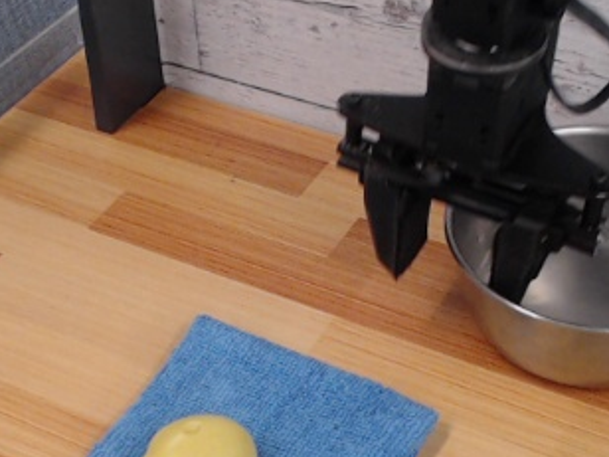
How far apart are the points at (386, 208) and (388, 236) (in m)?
0.014
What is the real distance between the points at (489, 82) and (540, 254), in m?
0.069
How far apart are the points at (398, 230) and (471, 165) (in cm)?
4.9
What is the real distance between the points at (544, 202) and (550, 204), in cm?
0.2
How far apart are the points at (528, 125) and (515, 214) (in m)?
0.032
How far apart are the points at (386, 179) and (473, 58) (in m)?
0.069
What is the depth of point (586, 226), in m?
0.412
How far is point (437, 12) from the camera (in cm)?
37.3
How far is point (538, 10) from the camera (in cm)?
36.4
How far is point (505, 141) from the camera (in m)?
0.399
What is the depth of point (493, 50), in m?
0.369
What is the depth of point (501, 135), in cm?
39.4
